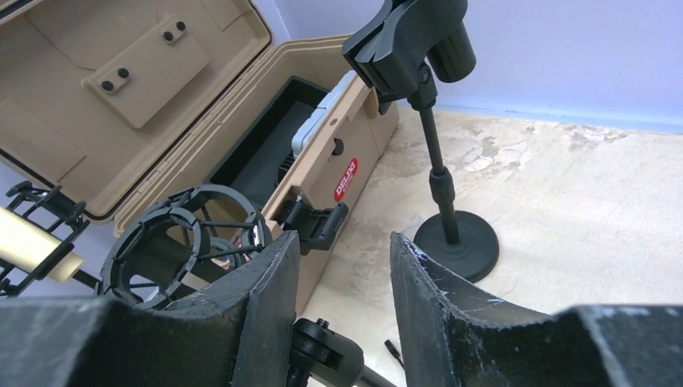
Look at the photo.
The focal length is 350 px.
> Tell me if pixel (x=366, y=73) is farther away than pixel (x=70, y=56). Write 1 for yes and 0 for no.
0
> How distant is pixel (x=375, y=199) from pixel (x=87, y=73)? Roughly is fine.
44 centimetres
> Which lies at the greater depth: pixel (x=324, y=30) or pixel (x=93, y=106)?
Pixel (x=324, y=30)
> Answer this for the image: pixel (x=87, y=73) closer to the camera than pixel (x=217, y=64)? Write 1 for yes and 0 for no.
1
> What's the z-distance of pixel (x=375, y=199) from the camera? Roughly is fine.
57 centimetres
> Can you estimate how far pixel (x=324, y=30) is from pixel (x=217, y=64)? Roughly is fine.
23 centimetres
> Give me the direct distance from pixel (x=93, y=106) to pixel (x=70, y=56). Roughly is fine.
6 centimetres
